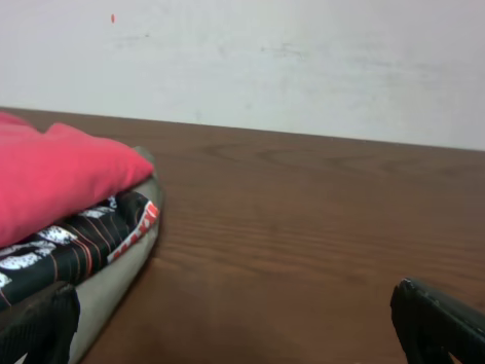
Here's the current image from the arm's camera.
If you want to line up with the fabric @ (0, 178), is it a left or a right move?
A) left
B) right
A
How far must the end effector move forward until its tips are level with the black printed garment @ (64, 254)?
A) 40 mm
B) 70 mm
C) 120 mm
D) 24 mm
C
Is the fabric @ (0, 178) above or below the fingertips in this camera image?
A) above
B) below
A
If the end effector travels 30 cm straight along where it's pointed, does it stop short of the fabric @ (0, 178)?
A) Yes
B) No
B
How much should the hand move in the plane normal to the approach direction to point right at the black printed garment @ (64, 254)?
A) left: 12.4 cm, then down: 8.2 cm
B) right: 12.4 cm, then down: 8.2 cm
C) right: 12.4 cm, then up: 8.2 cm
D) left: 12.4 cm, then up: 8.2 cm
A
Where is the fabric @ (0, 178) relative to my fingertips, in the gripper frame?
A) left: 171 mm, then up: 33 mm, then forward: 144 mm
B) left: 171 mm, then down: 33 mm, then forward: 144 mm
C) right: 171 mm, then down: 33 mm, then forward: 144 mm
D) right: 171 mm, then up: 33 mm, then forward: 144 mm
B
